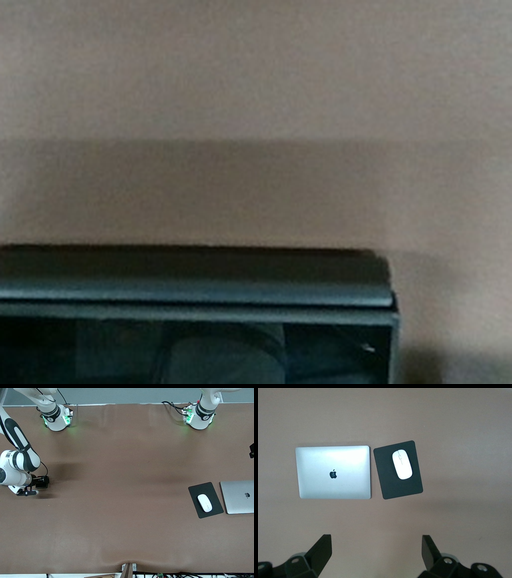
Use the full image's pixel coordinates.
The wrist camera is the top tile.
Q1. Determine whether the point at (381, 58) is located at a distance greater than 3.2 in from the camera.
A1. Yes

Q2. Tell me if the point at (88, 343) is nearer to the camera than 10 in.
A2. Yes

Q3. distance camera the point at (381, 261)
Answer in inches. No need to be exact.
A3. 5

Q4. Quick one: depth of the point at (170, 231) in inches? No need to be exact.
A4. 5

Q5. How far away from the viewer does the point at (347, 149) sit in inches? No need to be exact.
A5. 5

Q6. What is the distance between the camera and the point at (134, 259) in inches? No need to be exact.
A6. 5

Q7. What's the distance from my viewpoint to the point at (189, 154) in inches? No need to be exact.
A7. 5

